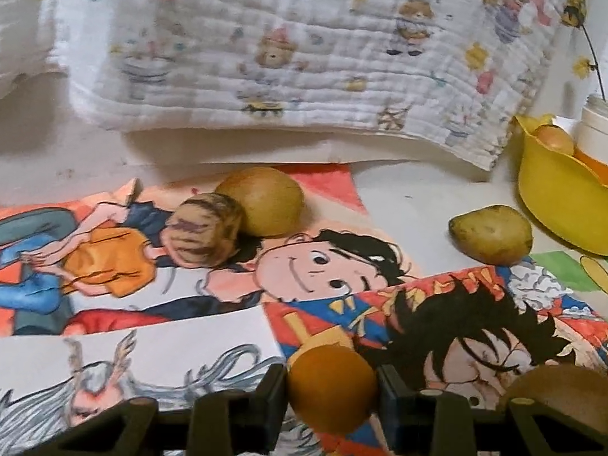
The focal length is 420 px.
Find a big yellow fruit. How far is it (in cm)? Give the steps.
Location: (272, 199)
Endpoints: (259, 167), (259, 236)
Size in the image = 236 - 167 = 69 px
Real size: about 5.3 cm
Distance from the camera = focal length * real size / size in the image = 420 * 5.3 / 69 = 32.3 cm
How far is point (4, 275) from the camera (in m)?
0.229
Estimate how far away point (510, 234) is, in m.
0.324
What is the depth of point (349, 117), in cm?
34.1
